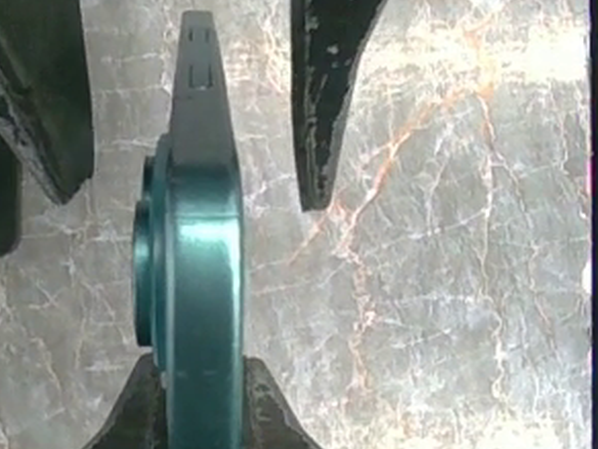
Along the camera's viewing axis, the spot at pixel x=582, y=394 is 35cm out.
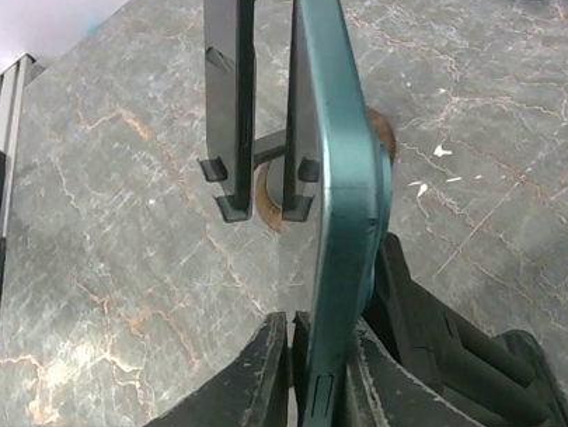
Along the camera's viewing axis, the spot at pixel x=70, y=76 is 70cm out.
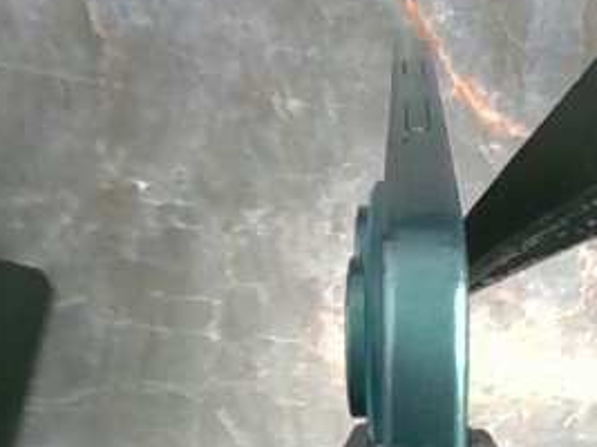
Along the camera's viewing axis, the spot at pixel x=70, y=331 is 33cm out.
